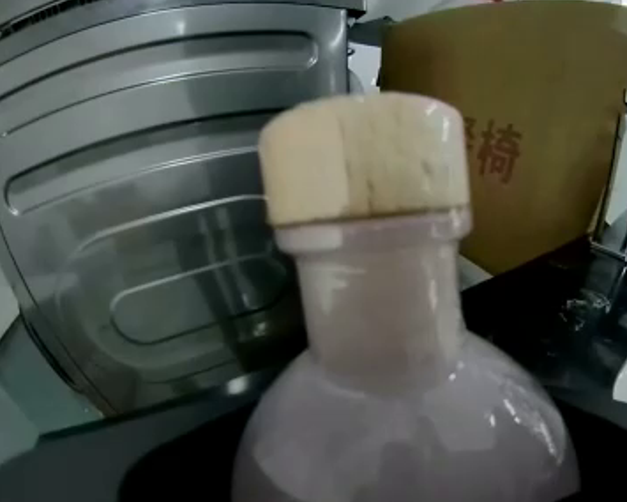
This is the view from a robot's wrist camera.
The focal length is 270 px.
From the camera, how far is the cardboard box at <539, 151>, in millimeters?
256 mm.
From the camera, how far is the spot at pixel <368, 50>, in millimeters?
841 mm.
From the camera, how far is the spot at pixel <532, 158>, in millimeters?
269 mm.
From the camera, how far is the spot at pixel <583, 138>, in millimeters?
195 mm.
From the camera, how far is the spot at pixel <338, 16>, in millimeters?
283 mm.
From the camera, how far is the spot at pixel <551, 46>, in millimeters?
194 mm.
